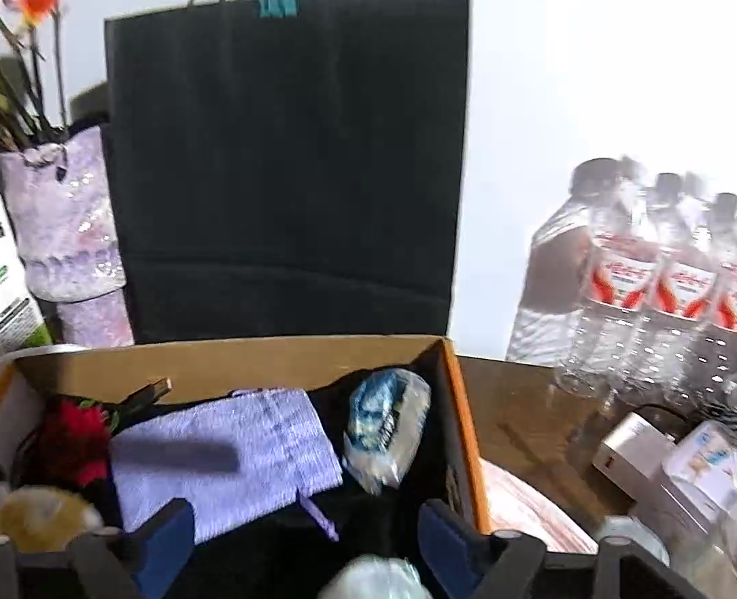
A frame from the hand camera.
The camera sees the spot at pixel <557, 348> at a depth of 481 millimeters.
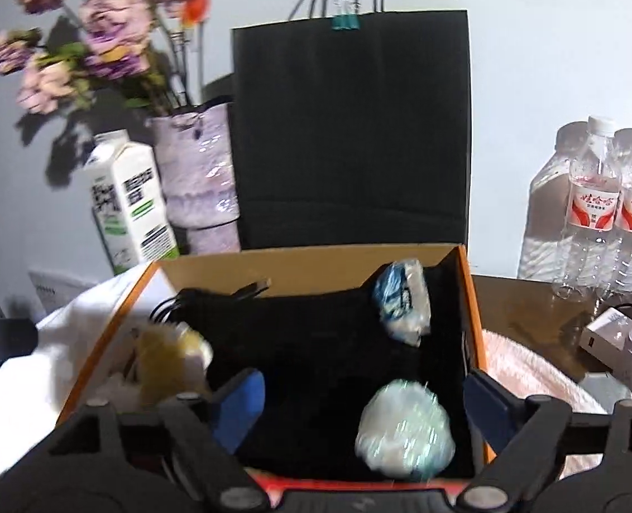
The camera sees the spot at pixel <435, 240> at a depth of 400 millimeters.
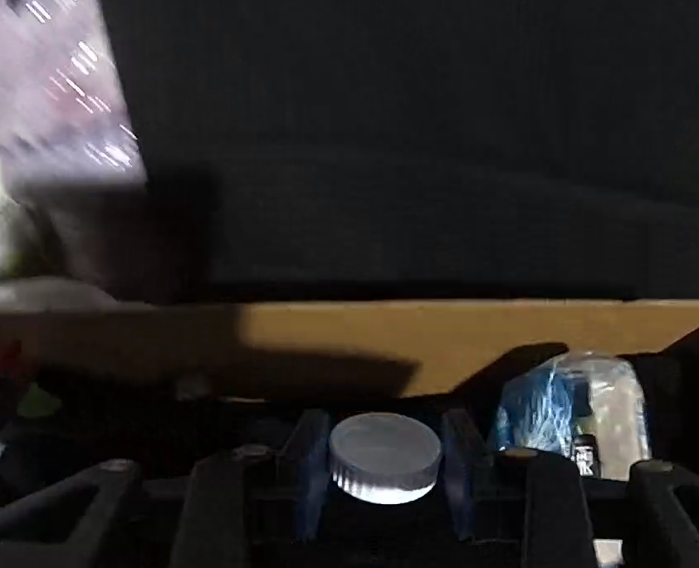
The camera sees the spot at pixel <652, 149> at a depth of 175 millimeters.
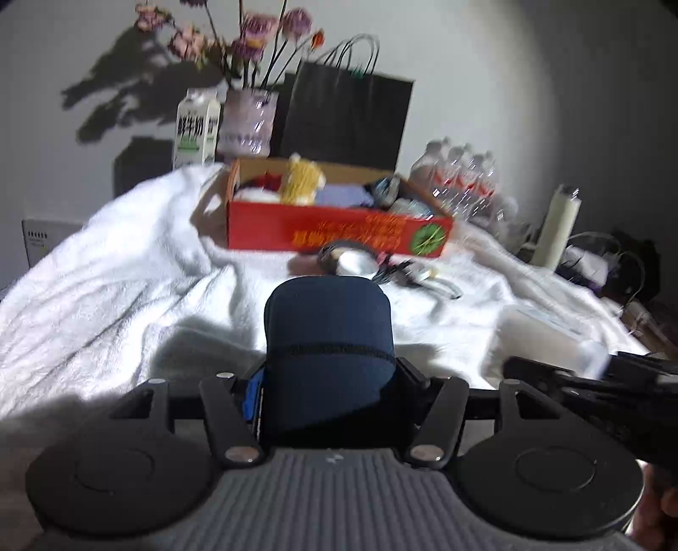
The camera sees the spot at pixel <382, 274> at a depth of 359 millimeters.
